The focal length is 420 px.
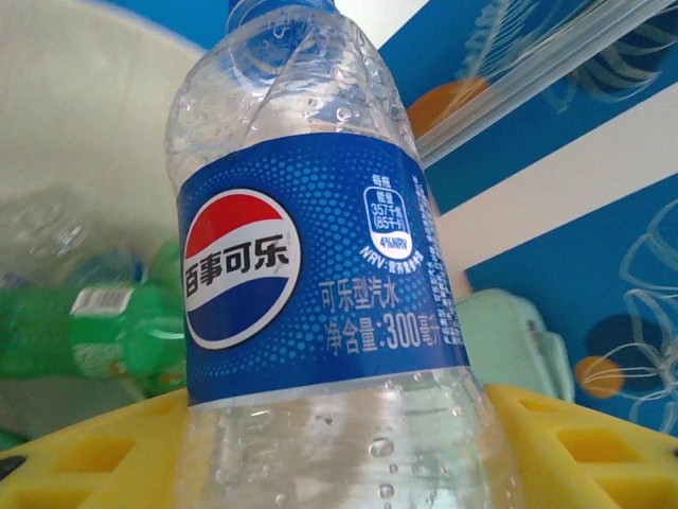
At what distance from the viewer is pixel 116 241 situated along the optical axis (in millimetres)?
324

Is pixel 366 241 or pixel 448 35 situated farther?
pixel 448 35

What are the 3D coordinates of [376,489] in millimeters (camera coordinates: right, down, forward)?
(6, 35, 62)

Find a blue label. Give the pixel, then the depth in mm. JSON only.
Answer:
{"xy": [360, 350], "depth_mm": 68}

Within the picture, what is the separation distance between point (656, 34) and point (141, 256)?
0.703 meters

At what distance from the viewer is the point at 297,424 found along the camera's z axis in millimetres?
65

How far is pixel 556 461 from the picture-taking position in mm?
64

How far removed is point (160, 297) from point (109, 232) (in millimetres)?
102

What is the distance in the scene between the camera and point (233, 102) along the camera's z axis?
0.088 metres

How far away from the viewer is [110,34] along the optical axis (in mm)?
207

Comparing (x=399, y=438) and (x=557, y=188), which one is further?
(x=557, y=188)

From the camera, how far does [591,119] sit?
2.030ft

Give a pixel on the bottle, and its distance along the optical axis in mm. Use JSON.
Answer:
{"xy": [318, 265], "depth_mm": 72}

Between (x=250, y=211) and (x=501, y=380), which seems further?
(x=501, y=380)

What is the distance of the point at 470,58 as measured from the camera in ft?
1.955

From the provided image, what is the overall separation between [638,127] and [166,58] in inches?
24.79

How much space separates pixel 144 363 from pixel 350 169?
0.726ft

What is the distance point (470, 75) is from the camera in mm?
635

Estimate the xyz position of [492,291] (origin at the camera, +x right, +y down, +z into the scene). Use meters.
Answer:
(0.226, 0.055, 0.617)
